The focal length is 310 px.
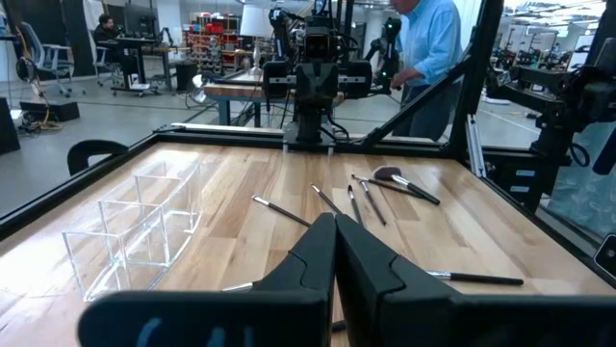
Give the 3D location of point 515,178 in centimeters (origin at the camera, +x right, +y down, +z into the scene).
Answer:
(50.2, 0.5, 75.6)

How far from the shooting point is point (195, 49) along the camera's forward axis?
432.9cm

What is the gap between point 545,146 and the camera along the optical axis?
74.6 centimetres

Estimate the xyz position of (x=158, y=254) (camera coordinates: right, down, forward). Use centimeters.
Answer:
(-17.9, 9.2, 36.5)

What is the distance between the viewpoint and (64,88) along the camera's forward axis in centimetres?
422.4

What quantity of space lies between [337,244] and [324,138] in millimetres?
685

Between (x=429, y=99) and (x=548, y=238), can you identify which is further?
(x=429, y=99)

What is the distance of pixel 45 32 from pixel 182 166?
15.406ft

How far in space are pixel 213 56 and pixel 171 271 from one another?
4.559 metres

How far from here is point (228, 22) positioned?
4.225 meters

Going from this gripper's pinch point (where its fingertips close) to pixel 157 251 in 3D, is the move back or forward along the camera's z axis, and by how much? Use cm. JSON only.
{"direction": "forward", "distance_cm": 26.3}

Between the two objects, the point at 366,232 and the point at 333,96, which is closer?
the point at 366,232

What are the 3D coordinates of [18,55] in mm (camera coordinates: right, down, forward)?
(-3428, -1426, 3636)

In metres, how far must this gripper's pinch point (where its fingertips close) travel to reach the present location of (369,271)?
0.042

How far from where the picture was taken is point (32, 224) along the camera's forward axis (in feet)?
1.332

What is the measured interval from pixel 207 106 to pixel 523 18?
3918 millimetres

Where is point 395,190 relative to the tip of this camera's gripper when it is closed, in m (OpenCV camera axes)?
(0.145, 0.006, 0.459)

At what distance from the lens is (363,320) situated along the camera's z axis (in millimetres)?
72

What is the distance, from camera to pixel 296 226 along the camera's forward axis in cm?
44.3

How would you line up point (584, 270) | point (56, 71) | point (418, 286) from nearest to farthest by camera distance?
point (418, 286), point (584, 270), point (56, 71)

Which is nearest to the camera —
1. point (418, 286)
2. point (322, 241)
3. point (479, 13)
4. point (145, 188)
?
point (418, 286)

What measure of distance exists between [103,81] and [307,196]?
18.506ft

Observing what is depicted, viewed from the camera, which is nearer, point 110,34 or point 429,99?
point 429,99

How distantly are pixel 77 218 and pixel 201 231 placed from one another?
0.581ft

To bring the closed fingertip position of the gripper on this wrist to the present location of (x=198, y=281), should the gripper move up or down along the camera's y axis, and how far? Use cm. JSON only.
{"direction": "down", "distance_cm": 9.2}

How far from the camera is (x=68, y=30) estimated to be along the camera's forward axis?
4.020 m

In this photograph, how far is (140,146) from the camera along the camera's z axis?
26.45 inches
